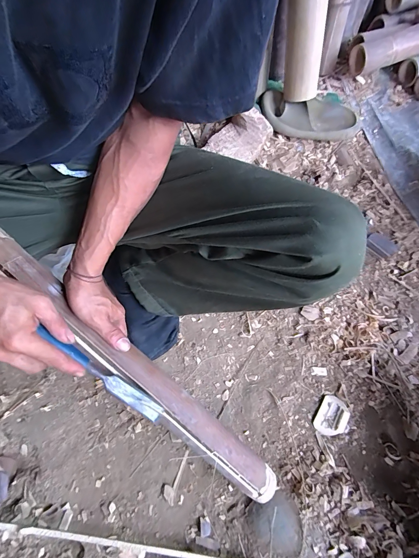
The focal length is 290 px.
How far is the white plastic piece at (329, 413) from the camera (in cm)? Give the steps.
Edges: (330, 394), (330, 437)
True size ≈ 7.3 cm
Size in pixels = 437 - 394 = 43 px
Depth = focal length × true size / size in pixels = 290 × 7.3 / 43 = 49.2 cm
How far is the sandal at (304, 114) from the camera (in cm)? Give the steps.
Edges: (261, 109), (360, 128)
True size ≈ 24.7 cm
Size in pixels = √((360 - 261)² + (128 - 109)²) = 101 px
Depth = focal length × true size / size in pixels = 290 × 24.7 / 101 = 70.9 cm
